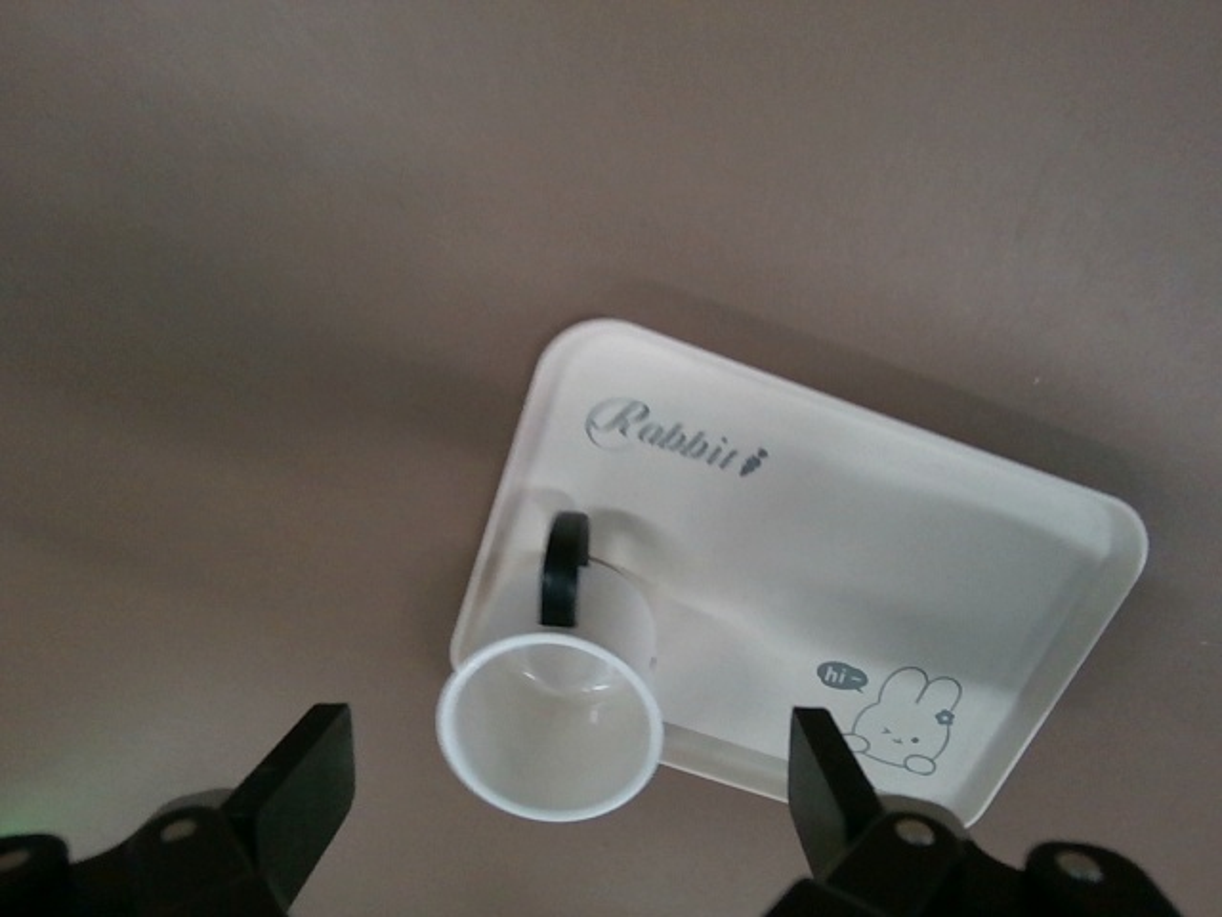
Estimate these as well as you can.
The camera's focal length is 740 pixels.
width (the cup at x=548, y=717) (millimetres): 85
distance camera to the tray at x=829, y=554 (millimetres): 372
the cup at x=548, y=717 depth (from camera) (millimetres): 378
